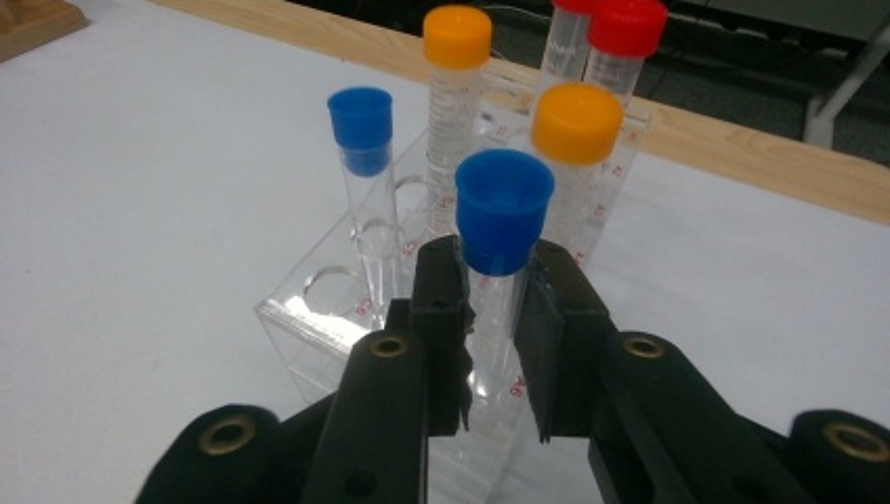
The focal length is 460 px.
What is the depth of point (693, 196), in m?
0.268
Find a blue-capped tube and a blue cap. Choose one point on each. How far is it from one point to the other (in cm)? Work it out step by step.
Blue-capped tube: at (359, 106), depth ≈ 11.5 cm
Blue cap: at (504, 181), depth ≈ 7.3 cm
Gap across the image ≈ 4.0 cm
Depth gap = 11.5 - 7.3 = 4.2 cm
Straight-line distance = √(gap across the image² + depth gap²) = √(4.0² + 4.2²) = 5.8 cm
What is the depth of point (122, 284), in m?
0.218
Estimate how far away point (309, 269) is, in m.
0.137
